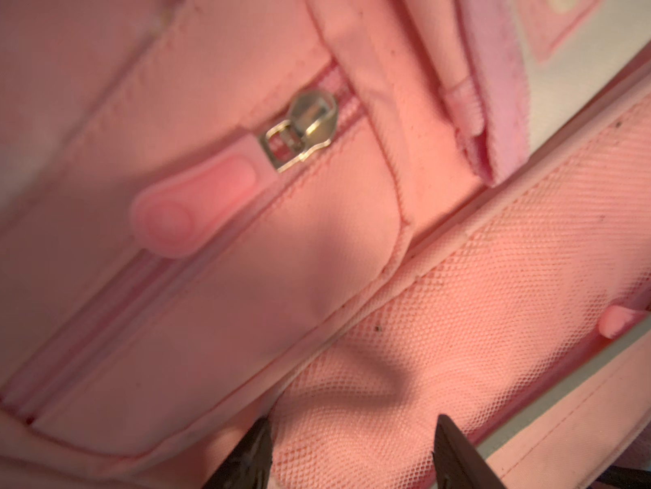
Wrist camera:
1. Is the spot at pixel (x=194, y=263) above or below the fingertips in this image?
Above.
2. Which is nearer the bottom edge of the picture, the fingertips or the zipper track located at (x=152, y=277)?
The fingertips.
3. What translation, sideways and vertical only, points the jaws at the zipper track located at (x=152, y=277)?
Left 48 millimetres, up 54 millimetres.
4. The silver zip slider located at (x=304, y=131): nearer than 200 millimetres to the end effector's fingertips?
Yes.
